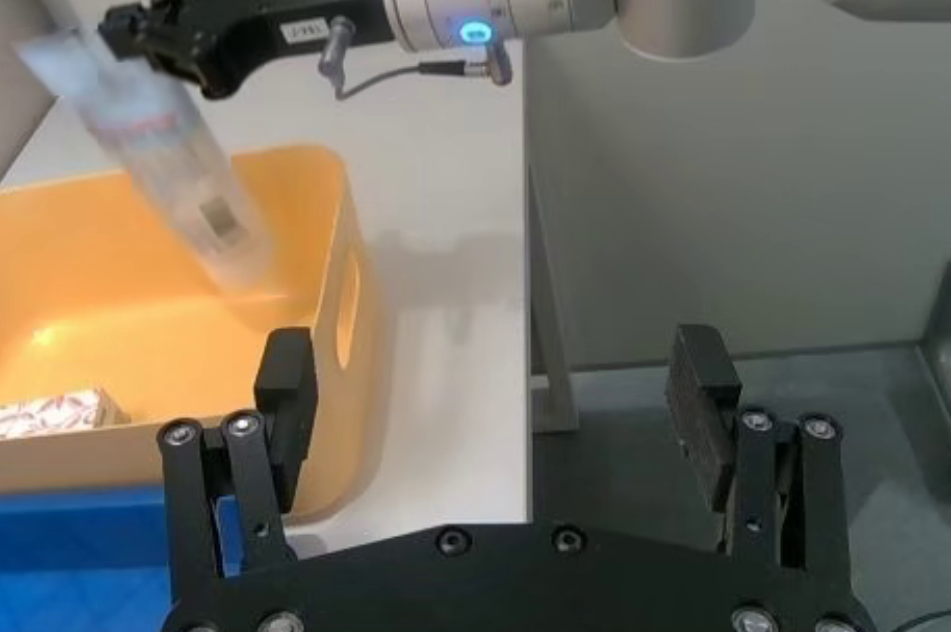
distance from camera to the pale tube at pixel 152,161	403 mm
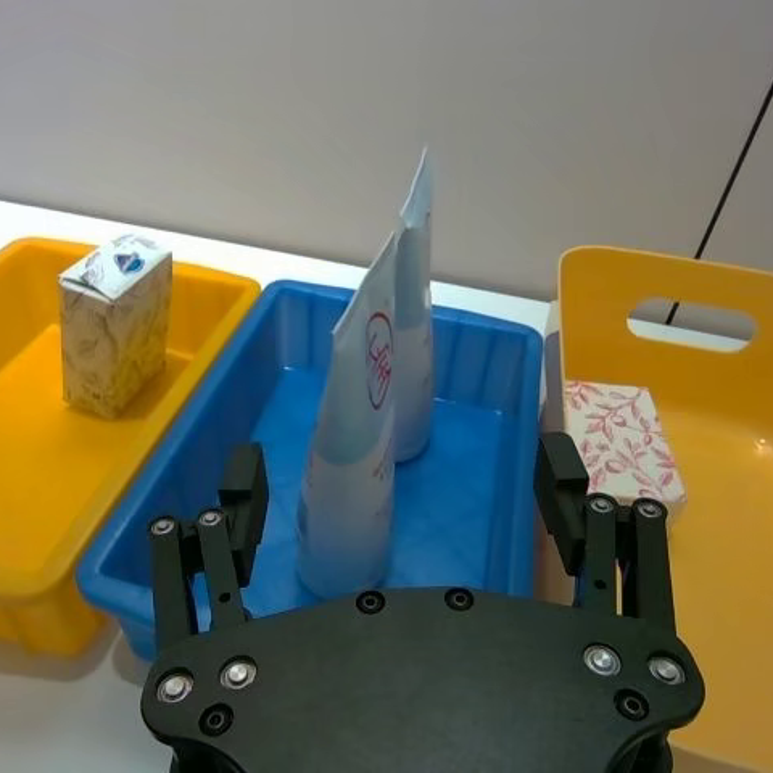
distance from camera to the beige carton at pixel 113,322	342 mm
